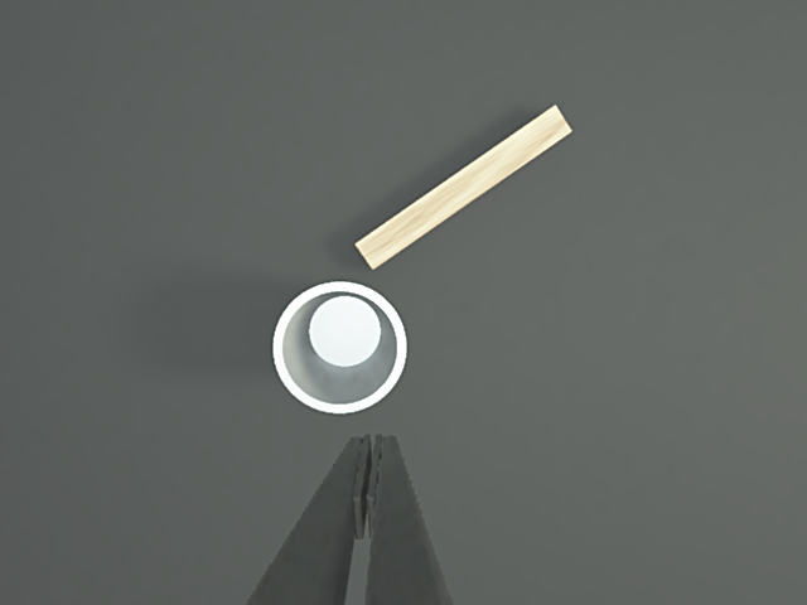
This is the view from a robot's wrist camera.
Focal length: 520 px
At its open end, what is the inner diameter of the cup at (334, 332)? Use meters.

0.05 metres

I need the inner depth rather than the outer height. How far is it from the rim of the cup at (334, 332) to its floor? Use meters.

0.05 metres

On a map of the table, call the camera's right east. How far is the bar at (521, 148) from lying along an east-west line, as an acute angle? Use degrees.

35°

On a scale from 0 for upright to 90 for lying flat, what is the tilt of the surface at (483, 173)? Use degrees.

90°

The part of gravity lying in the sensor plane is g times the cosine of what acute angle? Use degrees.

84°

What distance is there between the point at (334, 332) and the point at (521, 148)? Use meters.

0.13 metres

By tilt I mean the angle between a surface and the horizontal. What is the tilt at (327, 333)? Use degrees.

0°

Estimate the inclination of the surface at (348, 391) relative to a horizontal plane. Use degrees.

86°

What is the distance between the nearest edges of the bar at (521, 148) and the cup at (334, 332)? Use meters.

0.01 metres

